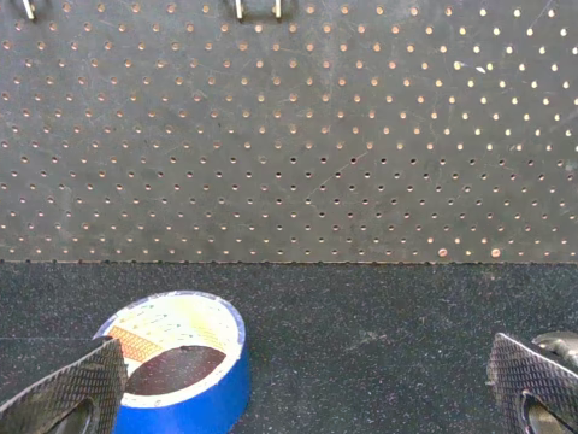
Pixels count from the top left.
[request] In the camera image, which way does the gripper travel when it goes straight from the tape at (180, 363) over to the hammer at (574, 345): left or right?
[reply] right
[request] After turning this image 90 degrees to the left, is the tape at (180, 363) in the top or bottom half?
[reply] bottom
